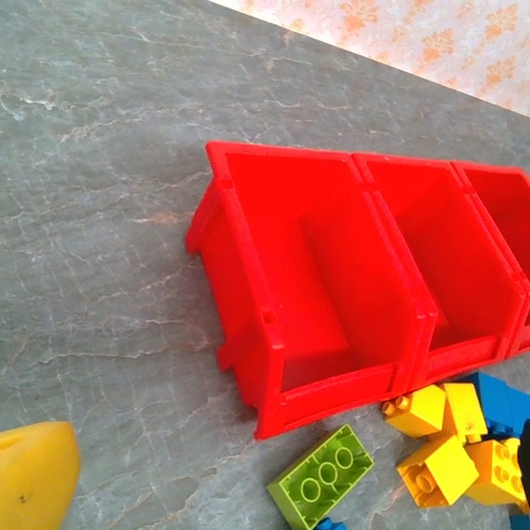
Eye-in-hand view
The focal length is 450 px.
[request] As the camera sees it, on which side, left or right, is the orange-yellow brick @ 438,472 free to be touched without a sideways swipe also catching the blue brick @ 520,523?
a) right b) left
[reply] b
[request] If your gaze crosses the photo side to side and lands on the orange-yellow brick @ 438,472 earlier than the blue brick @ 520,523, which edge is it heading toward, right or left?
a) left b) right
[reply] b
